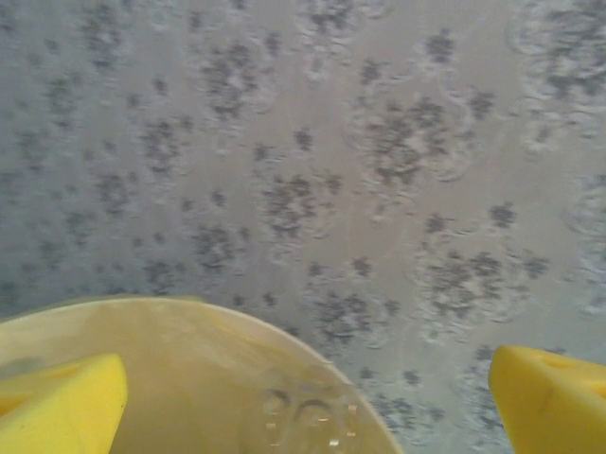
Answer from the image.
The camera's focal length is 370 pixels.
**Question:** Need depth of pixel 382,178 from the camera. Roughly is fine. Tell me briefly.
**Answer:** The image puts pixel 382,178 at a depth of 21 centimeters.

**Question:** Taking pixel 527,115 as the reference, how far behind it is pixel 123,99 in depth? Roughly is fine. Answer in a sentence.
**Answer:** Behind pixel 527,115, at a greater camera distance, sits pixel 123,99, by 11 centimeters.

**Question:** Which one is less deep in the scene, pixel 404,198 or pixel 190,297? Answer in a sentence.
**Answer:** Pixel 404,198 and pixel 190,297 differ in depth, and the closer of them is pixel 404,198.

